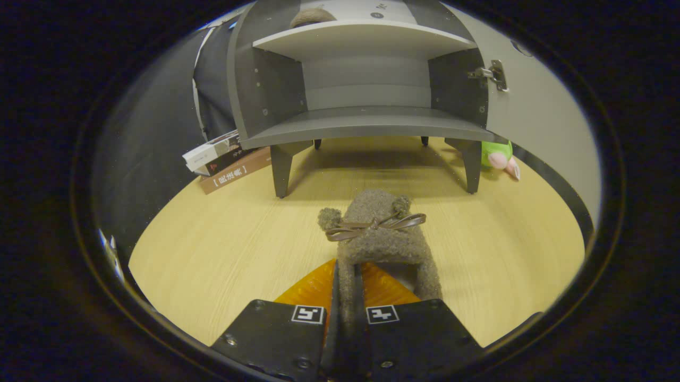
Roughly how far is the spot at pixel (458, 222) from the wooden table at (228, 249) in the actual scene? 32.1 centimeters.
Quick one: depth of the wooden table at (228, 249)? 19.5 centimeters.
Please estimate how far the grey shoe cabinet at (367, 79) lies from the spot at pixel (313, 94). 14.4 centimeters.
